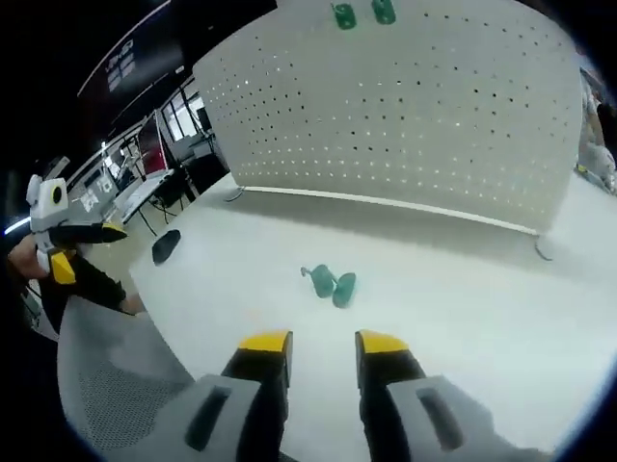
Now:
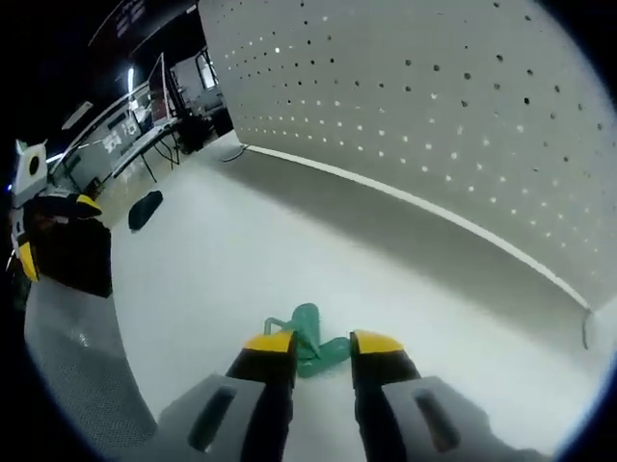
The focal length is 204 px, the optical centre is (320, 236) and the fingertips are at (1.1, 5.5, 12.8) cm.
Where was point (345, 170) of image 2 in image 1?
[335, 193]
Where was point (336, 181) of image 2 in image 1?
[330, 201]
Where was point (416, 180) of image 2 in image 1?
[395, 187]
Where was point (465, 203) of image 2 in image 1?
[434, 195]
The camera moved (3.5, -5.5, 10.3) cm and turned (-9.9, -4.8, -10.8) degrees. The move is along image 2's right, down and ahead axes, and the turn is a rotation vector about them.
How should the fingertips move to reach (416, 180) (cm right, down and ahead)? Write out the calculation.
In image 1: (395, 187)
Lens distortion: too large to triangulate
Depth by eye ~ 19.3 cm
Right of the camera ~ 10.1 cm
Down from the camera ~ -5.9 cm
From the fingertips = (right, down, depth) - fingertips = (10.1, -5.9, 19.3) - (1.1, 5.5, 12.8) = (9.0, -11.4, 6.5) cm
If I closed now, would that point be between the fingertips? no
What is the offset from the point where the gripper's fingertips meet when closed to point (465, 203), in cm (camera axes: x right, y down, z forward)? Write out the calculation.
In image 1: (434, 195)
Lens distortion: too large to triangulate
Depth by eye ~ 16.7 cm
Right of the camera ~ 14.6 cm
Down from the camera ~ -3.3 cm
From the fingertips = (right, down, depth) - fingertips = (14.6, -3.3, 16.7) - (1.1, 5.5, 12.8) = (13.5, -8.8, 3.9) cm
If I closed now, would that point be between the fingertips? no
